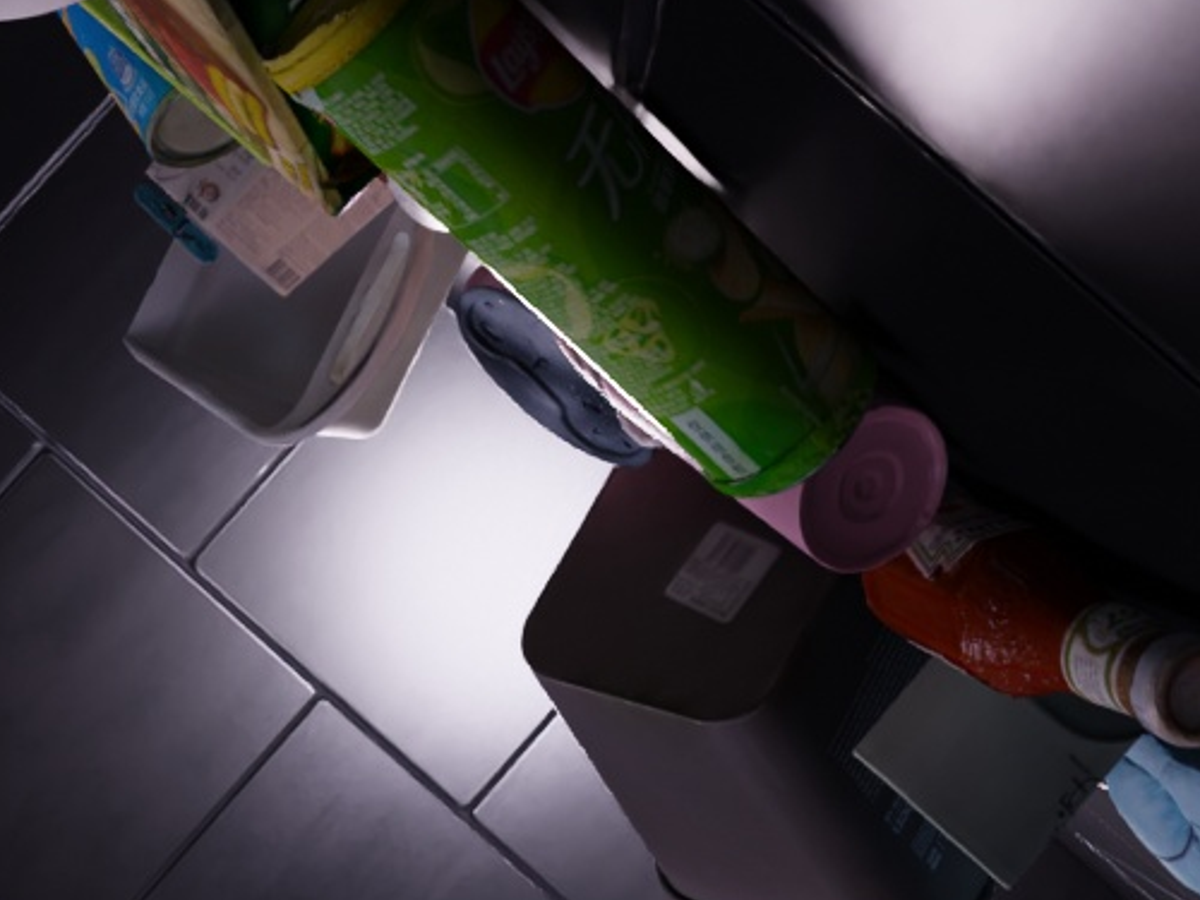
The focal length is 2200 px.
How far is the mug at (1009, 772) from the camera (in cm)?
89.5
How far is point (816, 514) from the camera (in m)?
0.823
